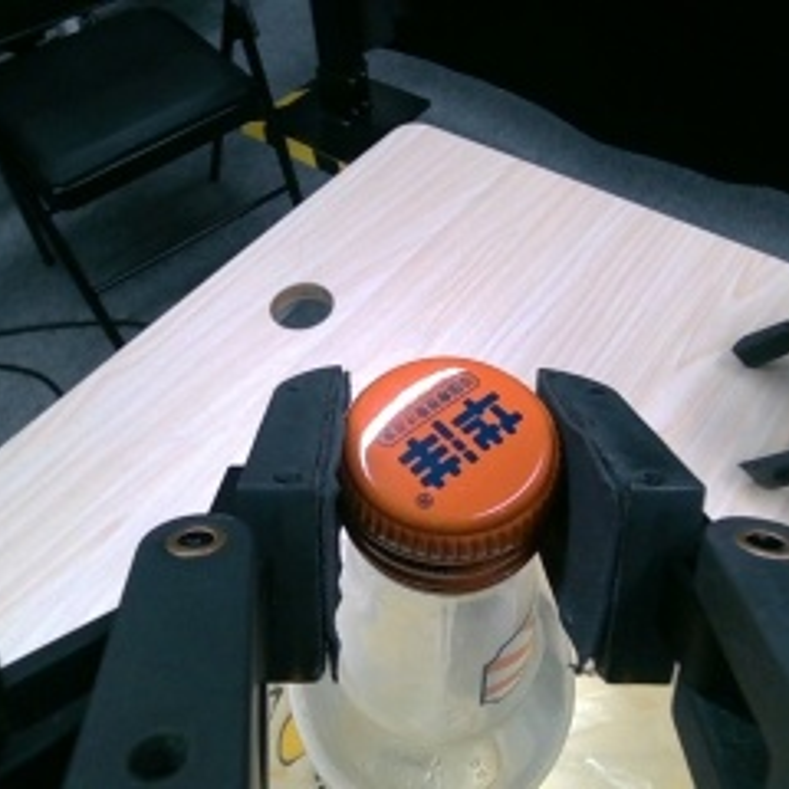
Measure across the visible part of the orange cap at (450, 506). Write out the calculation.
Physical span ≈ 3.1 cm
Edges: (450, 359), (450, 590)
Apparent span = 590 - 359 = 231 px
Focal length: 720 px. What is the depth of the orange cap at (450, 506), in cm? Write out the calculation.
Depth = focal length × physical span / apparent span = 720 × 3.1 / 231 = 9.7 cm
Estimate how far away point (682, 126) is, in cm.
137.3
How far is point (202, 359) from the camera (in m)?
0.528
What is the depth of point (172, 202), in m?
1.591
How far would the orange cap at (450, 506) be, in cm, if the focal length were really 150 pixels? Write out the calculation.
Depth = focal length × physical span / apparent span = 150 × 3.1 / 231 = 2.0 cm
